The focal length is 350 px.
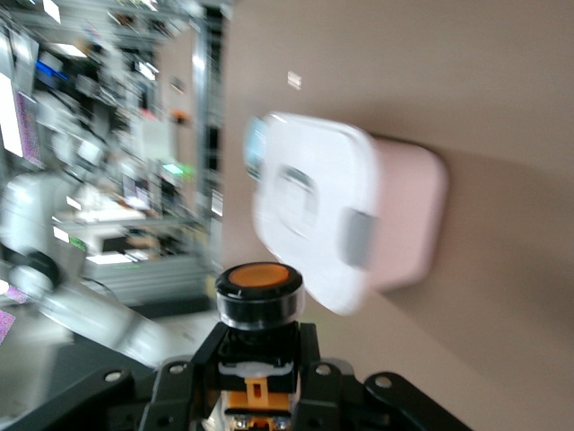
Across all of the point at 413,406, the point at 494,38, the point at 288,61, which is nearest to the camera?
the point at 413,406

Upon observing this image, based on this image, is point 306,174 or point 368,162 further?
point 306,174

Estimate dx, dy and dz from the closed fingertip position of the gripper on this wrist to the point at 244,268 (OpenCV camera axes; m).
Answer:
(-0.008, -0.038, -0.015)

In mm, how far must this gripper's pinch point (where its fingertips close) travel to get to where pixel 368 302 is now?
500

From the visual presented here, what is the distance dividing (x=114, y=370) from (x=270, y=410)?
5.8cm

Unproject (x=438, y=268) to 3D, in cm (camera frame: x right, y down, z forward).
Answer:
(20.6, 7.2, 47.9)

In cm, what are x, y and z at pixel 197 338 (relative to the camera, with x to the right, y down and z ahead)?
(-25.9, 34.2, 97.9)

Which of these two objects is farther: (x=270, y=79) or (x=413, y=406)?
(x=270, y=79)

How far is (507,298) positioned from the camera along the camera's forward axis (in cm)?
39.1

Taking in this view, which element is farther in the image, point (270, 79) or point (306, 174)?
point (270, 79)

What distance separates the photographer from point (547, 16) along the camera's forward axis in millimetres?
340

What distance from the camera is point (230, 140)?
1.407 meters

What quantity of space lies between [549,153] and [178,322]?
3.126 ft

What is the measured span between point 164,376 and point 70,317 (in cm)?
92.8

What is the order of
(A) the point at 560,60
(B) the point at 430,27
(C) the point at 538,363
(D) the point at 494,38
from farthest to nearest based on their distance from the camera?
1. (B) the point at 430,27
2. (D) the point at 494,38
3. (C) the point at 538,363
4. (A) the point at 560,60

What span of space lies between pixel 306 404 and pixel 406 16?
22.20 inches

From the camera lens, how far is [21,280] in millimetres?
797

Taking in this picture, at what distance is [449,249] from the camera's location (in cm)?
45.9

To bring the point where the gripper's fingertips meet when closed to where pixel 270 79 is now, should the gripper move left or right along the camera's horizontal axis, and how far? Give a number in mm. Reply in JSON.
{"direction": "left", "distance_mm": 44}

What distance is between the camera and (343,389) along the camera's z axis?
0.113m

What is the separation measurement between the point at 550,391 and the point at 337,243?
0.870 feet

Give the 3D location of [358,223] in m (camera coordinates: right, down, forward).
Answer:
(0.077, 0.007, 0.386)

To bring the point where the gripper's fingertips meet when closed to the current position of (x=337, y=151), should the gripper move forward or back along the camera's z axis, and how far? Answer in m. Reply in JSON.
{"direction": "forward", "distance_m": 0.251}

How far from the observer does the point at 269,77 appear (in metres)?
1.000

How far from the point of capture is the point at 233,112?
1.346 meters

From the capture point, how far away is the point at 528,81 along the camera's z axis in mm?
357

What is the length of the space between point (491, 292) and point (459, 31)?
0.321 metres
